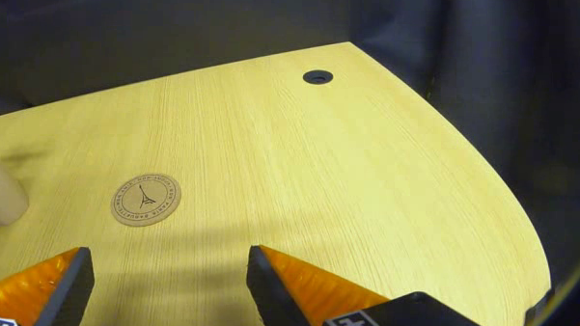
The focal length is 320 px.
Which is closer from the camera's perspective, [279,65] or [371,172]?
[371,172]

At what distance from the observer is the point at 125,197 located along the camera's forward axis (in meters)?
0.33

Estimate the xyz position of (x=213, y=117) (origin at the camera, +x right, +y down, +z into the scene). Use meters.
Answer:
(-0.113, -0.078, 0.450)

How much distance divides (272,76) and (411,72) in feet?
1.27

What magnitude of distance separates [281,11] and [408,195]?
0.42 metres

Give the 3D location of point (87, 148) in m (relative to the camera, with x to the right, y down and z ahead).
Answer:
(-0.306, -0.020, 0.401)

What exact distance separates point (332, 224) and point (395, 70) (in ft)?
1.76

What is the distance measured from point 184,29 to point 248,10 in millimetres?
125

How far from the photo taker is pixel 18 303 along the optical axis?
2.74 inches

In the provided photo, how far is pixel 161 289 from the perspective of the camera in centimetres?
24.3

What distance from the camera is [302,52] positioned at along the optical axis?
0.60 metres

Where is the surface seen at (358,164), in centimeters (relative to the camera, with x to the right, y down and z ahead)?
(8.2, 0.4, 36.1)

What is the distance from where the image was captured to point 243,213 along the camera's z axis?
31.5 cm

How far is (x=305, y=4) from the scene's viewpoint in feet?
1.70

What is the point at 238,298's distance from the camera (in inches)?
9.56

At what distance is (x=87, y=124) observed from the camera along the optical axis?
449 millimetres

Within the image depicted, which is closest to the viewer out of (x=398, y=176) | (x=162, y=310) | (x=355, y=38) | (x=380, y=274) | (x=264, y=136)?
(x=162, y=310)

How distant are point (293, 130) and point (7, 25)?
549 millimetres

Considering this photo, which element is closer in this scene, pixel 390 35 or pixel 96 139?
pixel 96 139

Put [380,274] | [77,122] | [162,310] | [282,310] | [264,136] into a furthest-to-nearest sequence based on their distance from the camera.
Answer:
[77,122], [264,136], [380,274], [162,310], [282,310]

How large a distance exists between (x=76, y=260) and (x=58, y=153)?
391 millimetres

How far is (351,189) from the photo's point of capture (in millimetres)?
334
